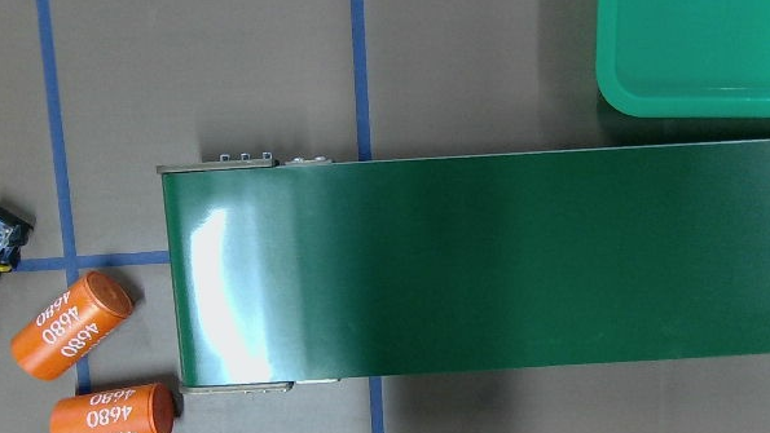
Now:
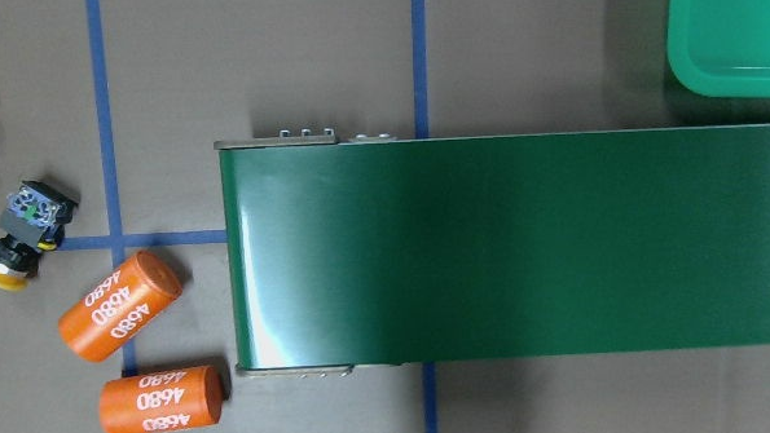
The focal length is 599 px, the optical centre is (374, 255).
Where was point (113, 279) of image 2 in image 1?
[63, 300]
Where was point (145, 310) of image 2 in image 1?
[94, 329]
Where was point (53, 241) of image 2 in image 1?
[8, 262]
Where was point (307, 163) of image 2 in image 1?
[245, 186]
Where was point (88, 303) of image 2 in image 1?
[39, 322]
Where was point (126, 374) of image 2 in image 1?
[80, 392]
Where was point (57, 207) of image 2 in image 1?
[10, 230]
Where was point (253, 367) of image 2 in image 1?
[195, 385]
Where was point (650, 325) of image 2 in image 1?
[580, 339]
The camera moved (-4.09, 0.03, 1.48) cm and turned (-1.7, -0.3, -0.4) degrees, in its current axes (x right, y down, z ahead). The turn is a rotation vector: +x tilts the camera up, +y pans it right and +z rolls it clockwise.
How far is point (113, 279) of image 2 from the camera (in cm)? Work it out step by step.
Same point in image 1: (63, 300)
Lens distortion: small
With the camera's turn undone = (63, 300) rotated by (1.7, 0.3, 0.4) degrees = (67, 280)
Disparity in x = 67 - 113 = -46 px
Pixels from centre = 67 - 374 = -307 px
Depth = (focal length * move right - pixels from centre * move ahead) / disparity = (599 * (-4.09) - (-307) * 1.48) / (-46) = (-2449.91 - (-454.36)) / (-46) = -1995.55 / (-46) = 43.4 cm
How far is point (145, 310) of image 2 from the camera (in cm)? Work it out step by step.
Same point in image 1: (94, 329)
Lens distortion: small
With the camera's turn undone = (94, 329) rotated by (1.7, 0.3, 0.4) degrees = (98, 309)
Disparity in x = 98 - 145 = -47 px
Pixels from centre = 98 - 374 = -276 px
Depth = (focal length * move right - pixels from centre * move ahead) / disparity = (599 * (-4.09) - (-276) * 1.48) / (-47) = (-2449.91 - (-408.48)) / (-47) = -2041.43 / (-47) = 43.4 cm
